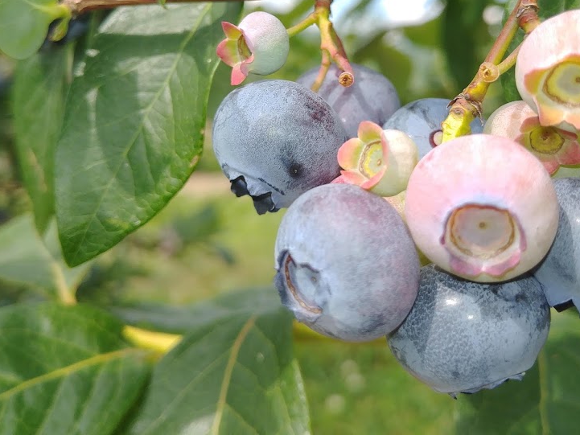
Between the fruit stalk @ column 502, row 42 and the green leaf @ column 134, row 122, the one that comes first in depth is the fruit stalk.
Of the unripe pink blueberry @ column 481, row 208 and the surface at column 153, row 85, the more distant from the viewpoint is the surface at column 153, row 85.
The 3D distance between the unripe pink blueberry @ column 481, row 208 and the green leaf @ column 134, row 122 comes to 5.8 cm.
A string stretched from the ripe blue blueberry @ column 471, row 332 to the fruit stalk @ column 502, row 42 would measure 2.9 cm.
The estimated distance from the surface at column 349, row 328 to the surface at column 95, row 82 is 5.8 cm.
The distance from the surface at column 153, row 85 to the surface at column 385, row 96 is 3.4 cm.
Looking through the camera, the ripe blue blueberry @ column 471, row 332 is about 10.6 cm away.
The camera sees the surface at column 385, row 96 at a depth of 13.0 cm.
